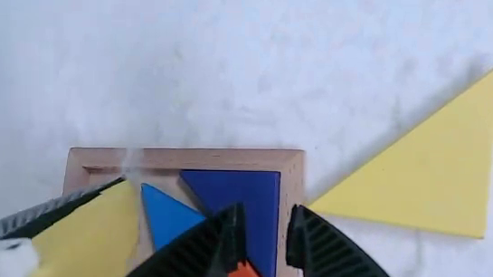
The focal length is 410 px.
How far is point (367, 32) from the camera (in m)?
0.189
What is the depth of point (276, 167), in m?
0.186
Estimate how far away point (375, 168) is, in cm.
17.1
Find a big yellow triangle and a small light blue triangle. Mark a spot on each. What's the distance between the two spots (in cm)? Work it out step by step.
Big yellow triangle: at (428, 172), depth ≈ 16.7 cm
Small light blue triangle: at (166, 213), depth ≈ 18.9 cm
Difference across the image ≈ 11.2 cm
Depth difference = 18.9 - 16.7 = 2.2 cm
Straight-line distance = √(difference across the image² + depth difference²) = √(11.2² + 2.2²) = 11.4 cm
